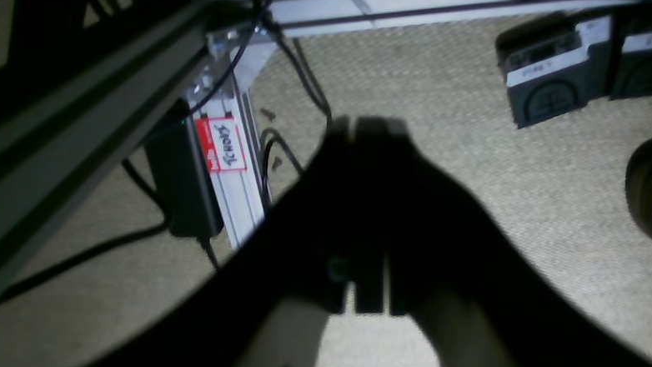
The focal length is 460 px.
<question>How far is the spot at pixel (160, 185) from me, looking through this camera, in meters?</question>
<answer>roughly 0.659 meters</answer>
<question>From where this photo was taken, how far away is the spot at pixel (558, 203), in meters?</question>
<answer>roughly 0.685 meters</answer>
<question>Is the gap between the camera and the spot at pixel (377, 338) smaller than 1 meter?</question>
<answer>yes</answer>
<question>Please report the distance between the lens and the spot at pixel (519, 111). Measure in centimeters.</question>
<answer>roughly 56.5 centimeters</answer>
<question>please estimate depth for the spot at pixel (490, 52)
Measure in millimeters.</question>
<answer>roughly 559 millimeters</answer>
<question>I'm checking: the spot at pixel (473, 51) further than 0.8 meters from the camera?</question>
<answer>no</answer>
